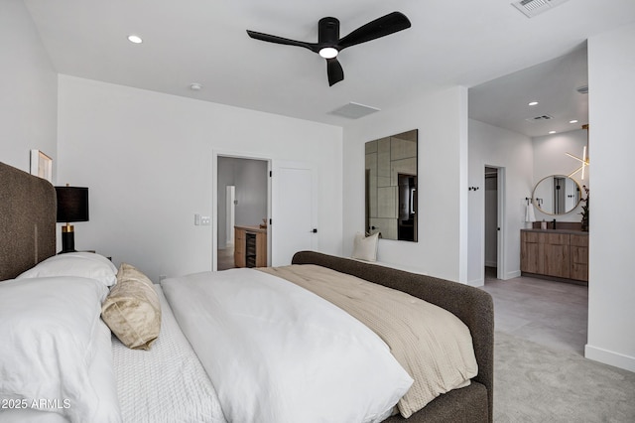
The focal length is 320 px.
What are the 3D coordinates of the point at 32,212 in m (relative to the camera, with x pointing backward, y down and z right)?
(-1.81, 0.01, -1.63)

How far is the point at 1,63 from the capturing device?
184 centimetres

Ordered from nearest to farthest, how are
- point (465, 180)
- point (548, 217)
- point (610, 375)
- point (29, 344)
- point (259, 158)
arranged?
point (29, 344)
point (610, 375)
point (465, 180)
point (259, 158)
point (548, 217)

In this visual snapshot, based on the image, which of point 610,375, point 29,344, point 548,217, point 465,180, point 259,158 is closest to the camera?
point 29,344

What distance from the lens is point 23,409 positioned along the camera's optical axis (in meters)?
0.81

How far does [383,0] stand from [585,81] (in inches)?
118

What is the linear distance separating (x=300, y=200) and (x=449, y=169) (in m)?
2.28

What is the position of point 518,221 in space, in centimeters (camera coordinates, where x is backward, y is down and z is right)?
(-603, 20, 383)

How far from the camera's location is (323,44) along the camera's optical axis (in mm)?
2303

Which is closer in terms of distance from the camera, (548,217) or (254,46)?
(254,46)

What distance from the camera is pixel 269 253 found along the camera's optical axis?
4.78 metres

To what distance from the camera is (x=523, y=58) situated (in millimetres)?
3010

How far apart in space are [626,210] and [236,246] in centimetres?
614

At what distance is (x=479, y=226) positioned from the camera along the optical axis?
5.36 metres

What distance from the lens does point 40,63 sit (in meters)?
2.67

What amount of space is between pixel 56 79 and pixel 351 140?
12.6 feet

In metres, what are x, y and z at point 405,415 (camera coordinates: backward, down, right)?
(-1.26, 0.81, 0.35)

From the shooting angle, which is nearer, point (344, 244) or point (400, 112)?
point (400, 112)

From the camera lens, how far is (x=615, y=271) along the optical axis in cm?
256

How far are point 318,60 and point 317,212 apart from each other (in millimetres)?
2650

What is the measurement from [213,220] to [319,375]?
3.48 m

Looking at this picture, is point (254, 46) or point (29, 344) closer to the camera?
point (29, 344)

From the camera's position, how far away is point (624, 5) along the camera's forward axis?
2.24 meters
